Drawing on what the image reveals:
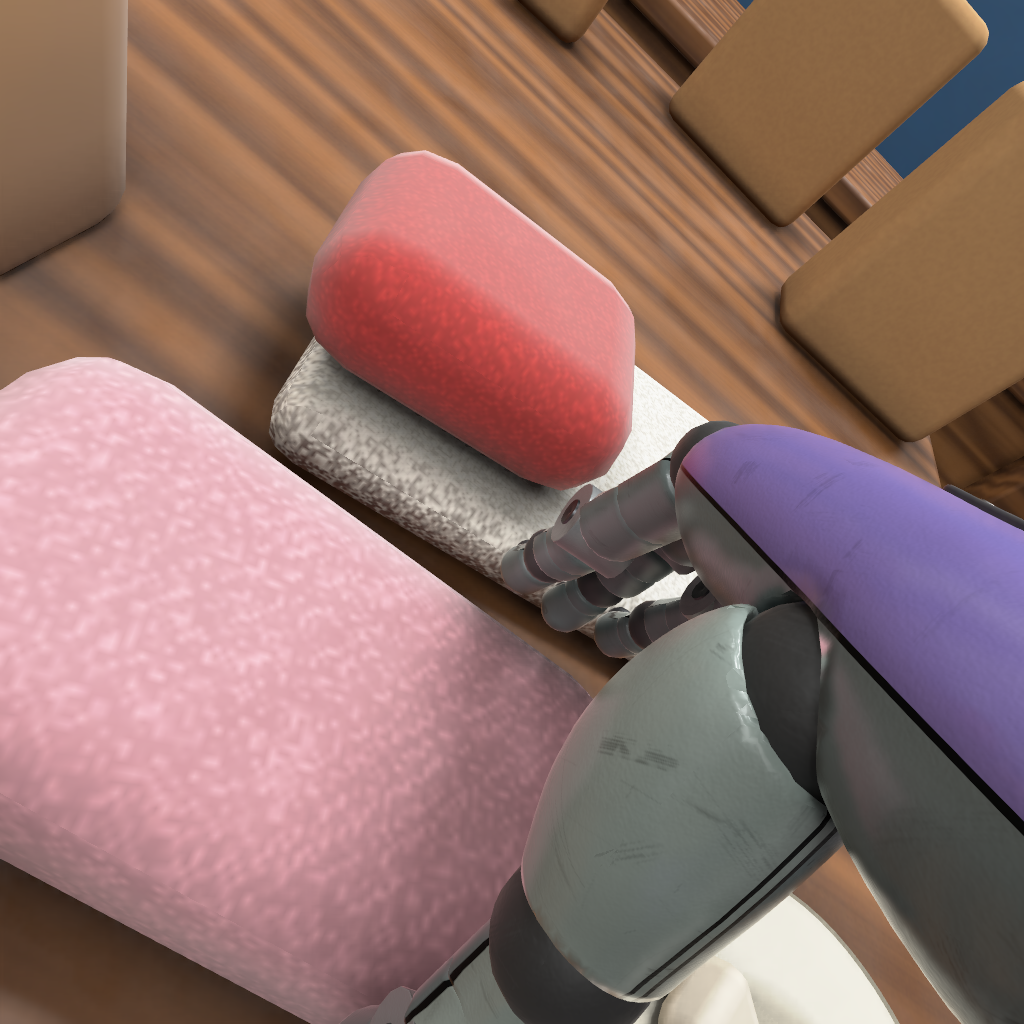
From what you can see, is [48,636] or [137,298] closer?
[48,636]

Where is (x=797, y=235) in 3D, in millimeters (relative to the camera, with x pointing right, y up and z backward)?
(301, 292, -801)

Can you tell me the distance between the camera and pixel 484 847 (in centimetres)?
15.8

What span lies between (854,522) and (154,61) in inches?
14.06

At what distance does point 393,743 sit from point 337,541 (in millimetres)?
48

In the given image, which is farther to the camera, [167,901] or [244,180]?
[244,180]

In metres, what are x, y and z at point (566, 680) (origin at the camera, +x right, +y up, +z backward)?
(0.014, -0.044, -0.200)

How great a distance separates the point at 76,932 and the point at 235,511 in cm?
9.4

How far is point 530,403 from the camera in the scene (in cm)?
23.4

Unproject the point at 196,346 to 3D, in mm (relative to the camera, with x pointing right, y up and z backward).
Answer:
(-107, 56, -257)

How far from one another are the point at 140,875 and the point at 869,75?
780 mm

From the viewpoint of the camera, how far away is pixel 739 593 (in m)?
0.095

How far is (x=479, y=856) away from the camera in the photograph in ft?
0.514

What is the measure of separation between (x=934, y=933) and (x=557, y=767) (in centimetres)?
4.4

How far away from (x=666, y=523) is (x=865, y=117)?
0.700 m

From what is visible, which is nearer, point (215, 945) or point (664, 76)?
point (215, 945)

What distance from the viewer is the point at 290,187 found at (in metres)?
0.331

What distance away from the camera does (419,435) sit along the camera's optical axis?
255mm

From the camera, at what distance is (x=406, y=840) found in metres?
0.149

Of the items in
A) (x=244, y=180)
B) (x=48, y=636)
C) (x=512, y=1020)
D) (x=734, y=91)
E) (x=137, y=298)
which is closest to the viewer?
(x=512, y=1020)

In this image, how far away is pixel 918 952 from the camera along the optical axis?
6.1 centimetres

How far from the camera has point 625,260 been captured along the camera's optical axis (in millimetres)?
504

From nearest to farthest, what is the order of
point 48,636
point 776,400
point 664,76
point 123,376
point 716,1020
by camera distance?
point 48,636, point 123,376, point 716,1020, point 776,400, point 664,76
